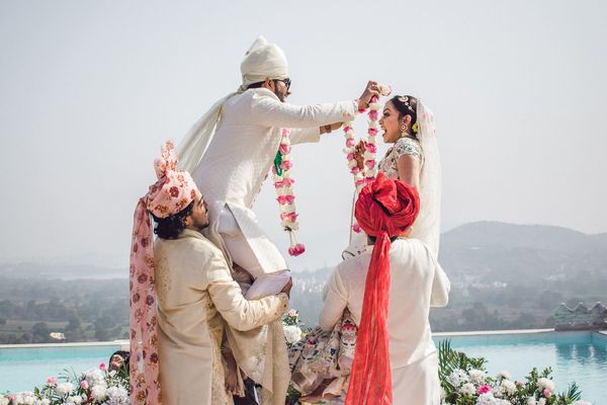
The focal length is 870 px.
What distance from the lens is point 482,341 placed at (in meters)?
9.59

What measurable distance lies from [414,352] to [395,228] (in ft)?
1.60

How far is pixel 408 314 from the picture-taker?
3289mm

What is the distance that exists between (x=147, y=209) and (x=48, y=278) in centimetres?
2176

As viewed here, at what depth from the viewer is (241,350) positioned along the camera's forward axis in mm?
3529

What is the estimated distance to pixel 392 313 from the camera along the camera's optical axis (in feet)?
10.8

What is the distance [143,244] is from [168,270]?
0.49 feet

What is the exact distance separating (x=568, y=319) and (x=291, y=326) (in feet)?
23.8

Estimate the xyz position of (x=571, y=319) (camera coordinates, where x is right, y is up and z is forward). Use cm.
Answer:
(328, -143, 1066)

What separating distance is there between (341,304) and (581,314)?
7858 mm

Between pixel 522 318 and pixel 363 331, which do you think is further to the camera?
pixel 522 318

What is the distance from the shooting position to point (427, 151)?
3891 mm

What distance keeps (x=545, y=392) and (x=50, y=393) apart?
270cm

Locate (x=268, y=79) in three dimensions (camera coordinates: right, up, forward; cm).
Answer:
(-15, 54, 381)

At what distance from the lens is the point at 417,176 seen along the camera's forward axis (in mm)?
3809

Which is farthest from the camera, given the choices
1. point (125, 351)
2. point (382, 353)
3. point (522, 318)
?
point (522, 318)

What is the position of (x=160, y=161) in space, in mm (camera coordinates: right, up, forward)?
(-556, 159, 3383)

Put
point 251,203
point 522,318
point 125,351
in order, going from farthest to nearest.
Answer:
point 522,318
point 125,351
point 251,203

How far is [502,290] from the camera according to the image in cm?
2228

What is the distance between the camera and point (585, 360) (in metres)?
9.02

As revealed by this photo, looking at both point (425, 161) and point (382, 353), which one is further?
point (425, 161)

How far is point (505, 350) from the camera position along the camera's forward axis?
945 centimetres
